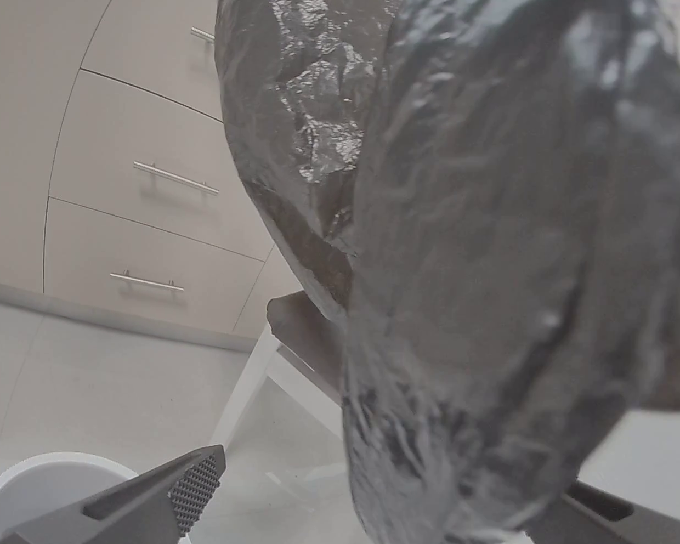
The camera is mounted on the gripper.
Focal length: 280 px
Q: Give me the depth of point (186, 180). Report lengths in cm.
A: 45.8 centimetres.
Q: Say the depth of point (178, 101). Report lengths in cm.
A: 39.5 centimetres.
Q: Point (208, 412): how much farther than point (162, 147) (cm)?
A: 15.7 centimetres.
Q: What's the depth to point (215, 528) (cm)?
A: 36.4 centimetres.
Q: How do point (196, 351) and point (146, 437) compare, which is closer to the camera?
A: Point (146, 437).
